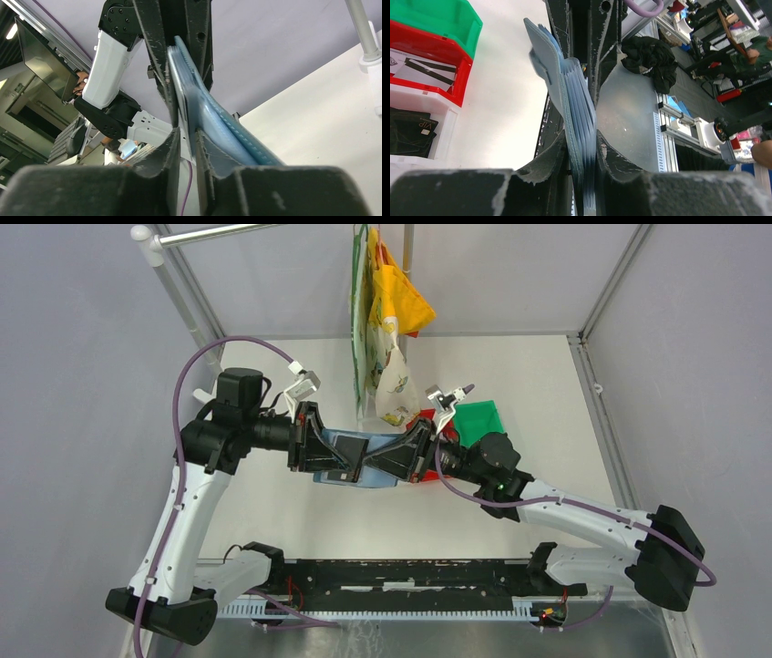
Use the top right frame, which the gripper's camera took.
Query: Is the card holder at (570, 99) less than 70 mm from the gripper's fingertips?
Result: yes
